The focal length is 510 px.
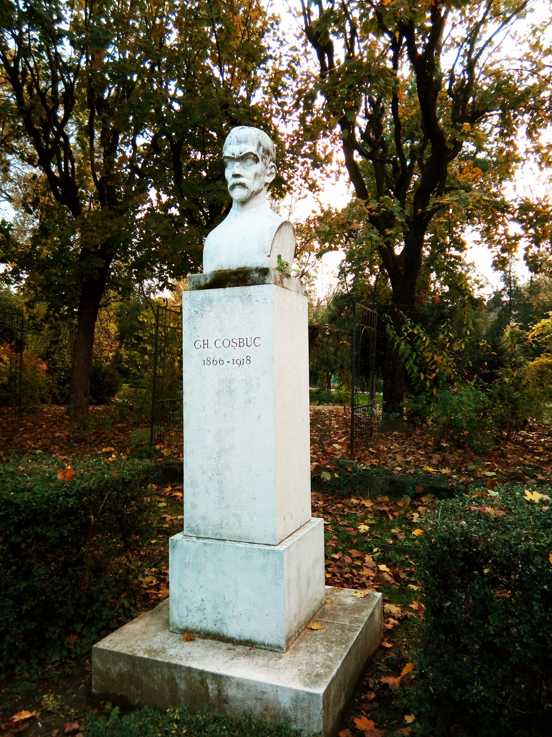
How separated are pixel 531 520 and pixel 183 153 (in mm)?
11212

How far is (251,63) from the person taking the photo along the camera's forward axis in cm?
1057

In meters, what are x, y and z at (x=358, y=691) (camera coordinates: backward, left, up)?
(-3.12, -0.50, -1.95)

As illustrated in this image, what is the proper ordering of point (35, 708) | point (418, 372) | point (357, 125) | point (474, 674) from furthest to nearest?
1. point (357, 125)
2. point (418, 372)
3. point (35, 708)
4. point (474, 674)

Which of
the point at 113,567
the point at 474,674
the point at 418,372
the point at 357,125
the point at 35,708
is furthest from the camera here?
the point at 357,125

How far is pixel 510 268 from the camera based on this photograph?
94.2 ft

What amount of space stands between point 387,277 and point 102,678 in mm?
15604

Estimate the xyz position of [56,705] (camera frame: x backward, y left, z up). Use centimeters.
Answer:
(-301, 129, -197)

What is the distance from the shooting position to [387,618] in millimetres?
3992

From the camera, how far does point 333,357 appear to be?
17.2 metres

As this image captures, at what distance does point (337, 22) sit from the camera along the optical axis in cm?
809

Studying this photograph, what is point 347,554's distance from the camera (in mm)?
5121

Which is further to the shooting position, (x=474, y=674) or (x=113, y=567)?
(x=113, y=567)

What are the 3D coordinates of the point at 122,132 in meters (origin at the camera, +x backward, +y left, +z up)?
(-10.53, 3.14, 4.83)

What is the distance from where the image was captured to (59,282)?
11.4 metres

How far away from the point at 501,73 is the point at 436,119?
5.23 ft

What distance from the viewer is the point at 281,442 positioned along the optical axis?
10.2 feet

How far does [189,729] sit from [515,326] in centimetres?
926

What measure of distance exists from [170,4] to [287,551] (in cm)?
1032

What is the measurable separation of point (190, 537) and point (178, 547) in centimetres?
10

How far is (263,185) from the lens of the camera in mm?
3451

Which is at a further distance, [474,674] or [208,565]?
[208,565]

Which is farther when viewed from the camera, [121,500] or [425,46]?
[425,46]
